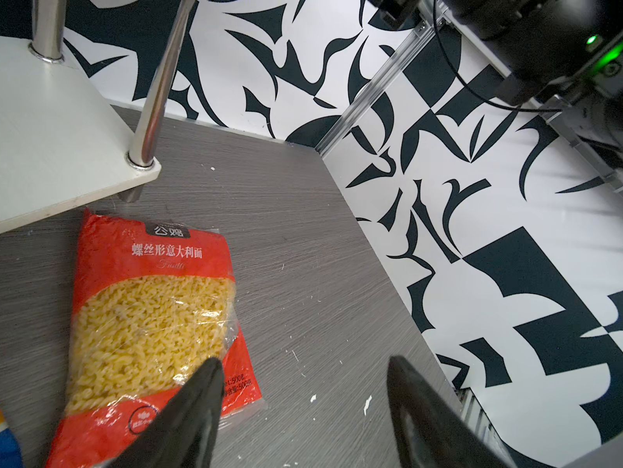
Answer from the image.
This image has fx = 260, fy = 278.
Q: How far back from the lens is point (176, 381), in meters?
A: Close to 0.251 m.
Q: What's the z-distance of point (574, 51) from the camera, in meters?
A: About 0.159 m from the camera.
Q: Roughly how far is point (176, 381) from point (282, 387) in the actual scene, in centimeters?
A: Best guess: 14.9 cm.
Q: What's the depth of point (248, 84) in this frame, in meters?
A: Looks like 0.542 m.
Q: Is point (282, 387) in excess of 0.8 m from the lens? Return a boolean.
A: false
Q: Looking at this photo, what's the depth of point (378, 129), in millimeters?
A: About 764 mm from the camera.
